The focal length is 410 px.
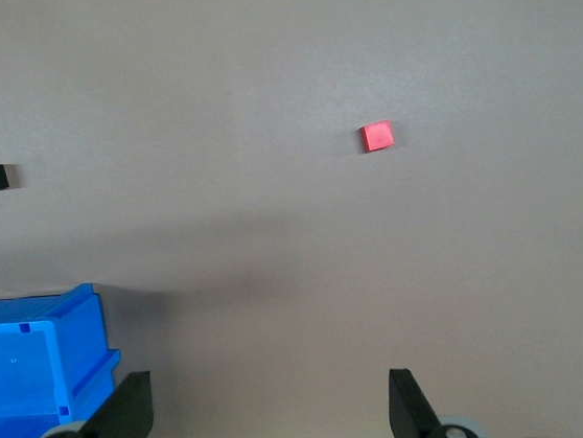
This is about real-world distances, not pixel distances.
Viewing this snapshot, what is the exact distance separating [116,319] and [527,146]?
0.685 meters

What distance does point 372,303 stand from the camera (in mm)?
631

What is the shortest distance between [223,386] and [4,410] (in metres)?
0.378

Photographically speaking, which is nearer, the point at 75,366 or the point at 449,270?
the point at 75,366

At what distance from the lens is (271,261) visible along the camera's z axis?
626 millimetres

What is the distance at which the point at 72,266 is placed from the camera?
64.0 cm

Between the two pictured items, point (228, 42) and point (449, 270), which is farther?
point (449, 270)

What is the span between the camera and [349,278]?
0.626 meters

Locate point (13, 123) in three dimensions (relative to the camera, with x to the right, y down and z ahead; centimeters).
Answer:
(-41.4, -14.1, 60.7)

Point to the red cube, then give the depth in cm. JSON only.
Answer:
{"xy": [376, 135], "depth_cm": 56.4}

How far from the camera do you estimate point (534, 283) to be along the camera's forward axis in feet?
2.017

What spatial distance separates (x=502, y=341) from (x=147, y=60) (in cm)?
68.9

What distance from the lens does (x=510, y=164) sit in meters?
0.587

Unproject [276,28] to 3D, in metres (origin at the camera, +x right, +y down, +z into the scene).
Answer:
(-0.021, -0.265, 0.569)

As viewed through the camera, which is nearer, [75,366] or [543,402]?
[75,366]

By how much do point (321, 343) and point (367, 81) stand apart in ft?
1.333

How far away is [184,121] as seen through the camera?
0.596 metres

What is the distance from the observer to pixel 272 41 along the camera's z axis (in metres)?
0.572
